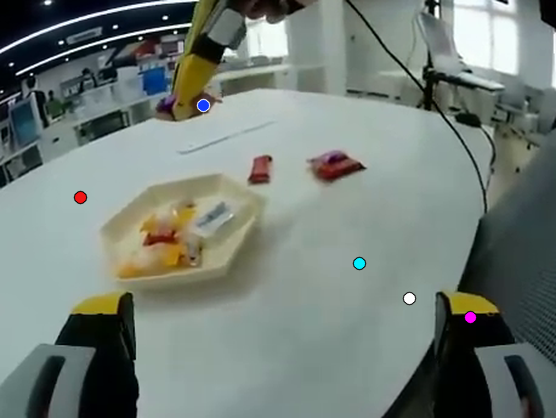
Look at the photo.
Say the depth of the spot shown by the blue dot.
~230 millimetres
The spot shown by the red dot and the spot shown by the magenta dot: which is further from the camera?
the spot shown by the red dot
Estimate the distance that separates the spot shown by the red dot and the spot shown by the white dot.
~606 millimetres
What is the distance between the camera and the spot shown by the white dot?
~213 millimetres
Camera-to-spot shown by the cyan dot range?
~261 millimetres
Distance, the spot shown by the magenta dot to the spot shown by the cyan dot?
~189 millimetres
